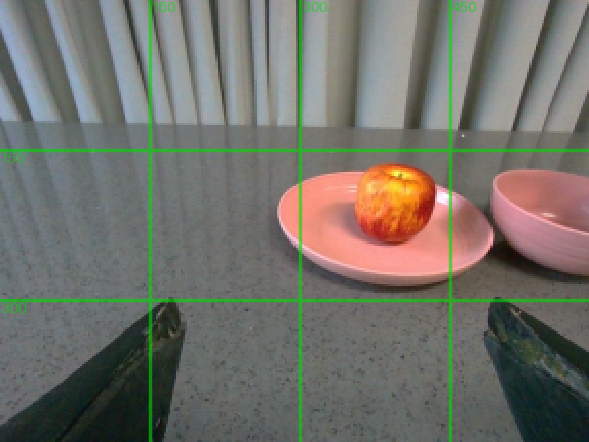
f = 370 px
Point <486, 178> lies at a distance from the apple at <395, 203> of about 28.5 cm.
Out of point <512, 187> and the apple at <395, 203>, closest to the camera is the apple at <395, 203>.
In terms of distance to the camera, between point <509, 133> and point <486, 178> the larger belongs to point <509, 133>.
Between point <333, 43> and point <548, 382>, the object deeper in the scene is point <333, 43>.
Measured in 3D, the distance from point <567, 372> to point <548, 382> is 0.6 cm.
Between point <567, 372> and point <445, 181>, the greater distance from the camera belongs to point <445, 181>.
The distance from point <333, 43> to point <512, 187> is 43.2 cm.
